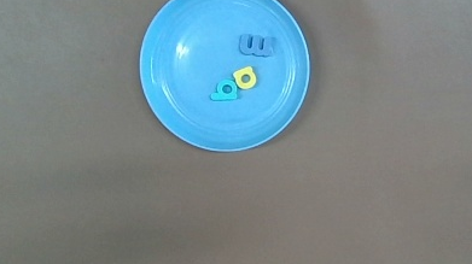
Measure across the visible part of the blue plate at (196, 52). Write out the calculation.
Real size ~ 19.9 cm
Opposite edges: (140, 66), (310, 66)
Apparent size = 310 - 140 = 170 px
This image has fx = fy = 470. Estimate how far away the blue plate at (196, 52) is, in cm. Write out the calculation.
Depth = focal length * real size / apparent size = 470 * 19.9 / 170 = 55.0 cm
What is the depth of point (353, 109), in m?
0.58
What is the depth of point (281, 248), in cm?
60.0
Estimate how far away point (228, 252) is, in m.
0.60
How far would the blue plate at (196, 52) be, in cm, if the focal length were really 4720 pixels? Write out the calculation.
Depth = focal length * real size / apparent size = 4720 * 19.9 / 170 = 552.5 cm
